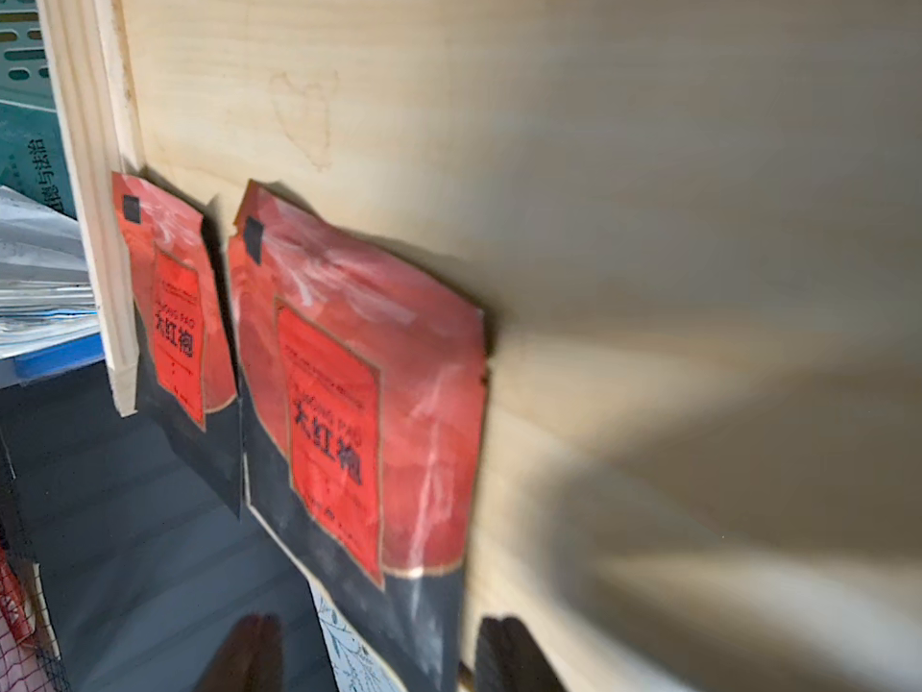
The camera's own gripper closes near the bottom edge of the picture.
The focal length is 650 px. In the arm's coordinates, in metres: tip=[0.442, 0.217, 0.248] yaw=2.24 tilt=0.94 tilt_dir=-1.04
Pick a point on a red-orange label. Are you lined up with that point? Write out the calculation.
Red-orange label: pixel (331, 383)
Where the gripper would land if it went straight down: (493, 581)
Gap right in the picture ≈ -0.039 m
Gap up in the picture ≈ 0.020 m
Picture right, in the arm's axes = (cos(yaw), sin(yaw)) = (cos(2.24), sin(2.24)) = (-0.620, 0.784)
Picture up, in the arm's axes = (-sin(yaw), cos(yaw)) = (-0.784, -0.620)
Move = gap right · picture right + gap up · picture up = -0.039 · (-0.620, 0.784) + 0.020 · (-0.784, -0.620) = (0.009, -0.043) m
Goal = tip + move = (0.442, 0.217) + (0.009, -0.043) = (0.451, 0.174) m
Length of the move = √(0.009² + (-0.043)²) = 0.044 m
Lined up (within 0.02 m)? 0.044 ≥ 0.02, so no
